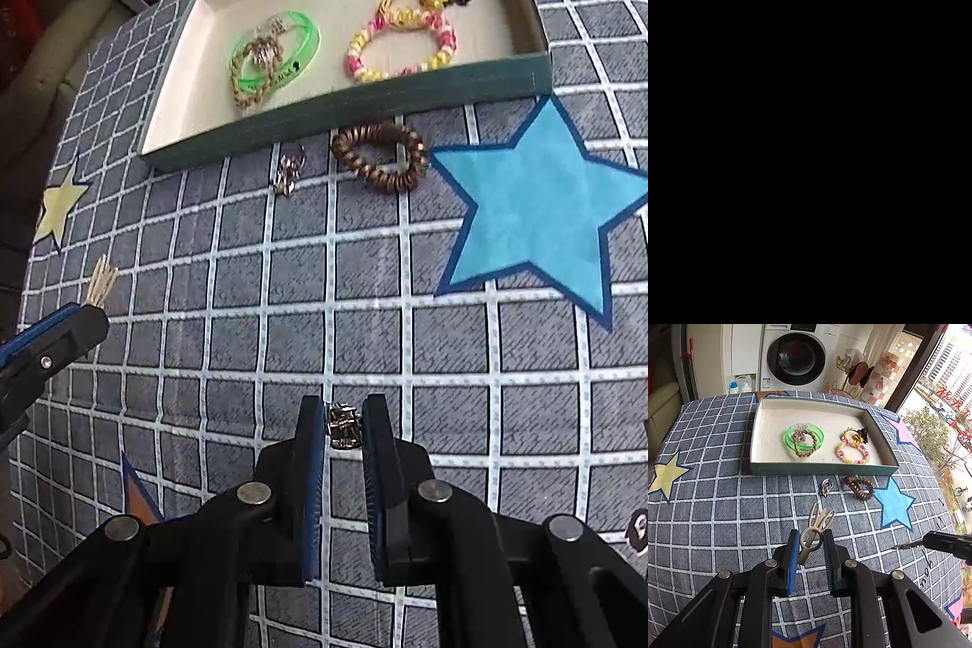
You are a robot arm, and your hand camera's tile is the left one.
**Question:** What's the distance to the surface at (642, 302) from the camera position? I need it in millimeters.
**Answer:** 162 mm from the camera.

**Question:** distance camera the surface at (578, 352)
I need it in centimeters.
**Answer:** It's about 17.5 cm away.

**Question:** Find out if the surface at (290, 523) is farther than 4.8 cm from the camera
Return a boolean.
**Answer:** True

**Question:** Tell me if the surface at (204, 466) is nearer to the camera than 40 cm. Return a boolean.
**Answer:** True

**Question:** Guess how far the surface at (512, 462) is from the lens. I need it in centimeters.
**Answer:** I'd say 18.0 cm.

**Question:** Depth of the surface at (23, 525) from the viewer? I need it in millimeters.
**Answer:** Looks like 368 mm.

